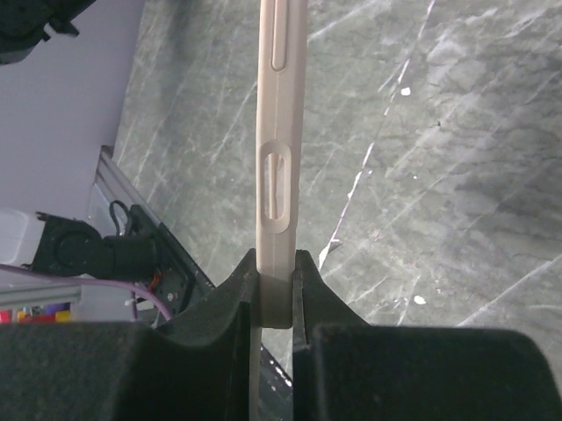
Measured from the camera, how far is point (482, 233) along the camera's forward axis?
21.9 cm

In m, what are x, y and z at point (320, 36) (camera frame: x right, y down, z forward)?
(0.034, -0.148, 0.320)

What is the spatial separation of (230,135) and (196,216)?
111 millimetres

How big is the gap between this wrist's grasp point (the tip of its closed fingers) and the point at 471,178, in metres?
0.14

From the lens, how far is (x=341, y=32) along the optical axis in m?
0.30

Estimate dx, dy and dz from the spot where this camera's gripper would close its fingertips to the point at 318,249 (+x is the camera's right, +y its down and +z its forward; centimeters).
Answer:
(3.1, 1.4, 16.6)

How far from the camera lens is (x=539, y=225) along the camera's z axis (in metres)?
0.20

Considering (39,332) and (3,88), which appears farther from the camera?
(3,88)

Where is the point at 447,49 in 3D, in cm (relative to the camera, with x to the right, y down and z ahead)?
(10.7, -10.4, 23.9)

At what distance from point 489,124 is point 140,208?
1.594 ft

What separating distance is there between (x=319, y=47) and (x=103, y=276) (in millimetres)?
352

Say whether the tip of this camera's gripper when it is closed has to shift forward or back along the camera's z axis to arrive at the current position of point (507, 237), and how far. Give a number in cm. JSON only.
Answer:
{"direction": "forward", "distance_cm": 6.0}

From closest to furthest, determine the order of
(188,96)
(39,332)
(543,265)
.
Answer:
(39,332) → (543,265) → (188,96)

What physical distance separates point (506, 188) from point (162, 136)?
448 mm

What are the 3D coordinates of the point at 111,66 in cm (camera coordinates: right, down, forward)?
(-28.5, -24.4, 64.9)

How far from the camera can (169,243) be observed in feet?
1.66

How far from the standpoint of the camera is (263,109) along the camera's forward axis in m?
0.10

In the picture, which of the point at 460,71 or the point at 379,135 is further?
the point at 379,135

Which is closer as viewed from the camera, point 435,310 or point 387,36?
point 435,310

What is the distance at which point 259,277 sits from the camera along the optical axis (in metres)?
0.12

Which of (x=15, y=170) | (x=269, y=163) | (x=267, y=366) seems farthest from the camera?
(x=15, y=170)

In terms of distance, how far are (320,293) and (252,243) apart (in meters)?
0.29

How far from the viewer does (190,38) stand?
48.8 centimetres

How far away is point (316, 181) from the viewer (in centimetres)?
32.0

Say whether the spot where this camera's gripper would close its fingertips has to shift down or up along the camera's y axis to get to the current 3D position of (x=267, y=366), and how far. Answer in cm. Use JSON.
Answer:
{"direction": "down", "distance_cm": 12.8}

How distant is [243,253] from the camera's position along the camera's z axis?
0.39 metres

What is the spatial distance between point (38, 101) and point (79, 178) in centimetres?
15.3
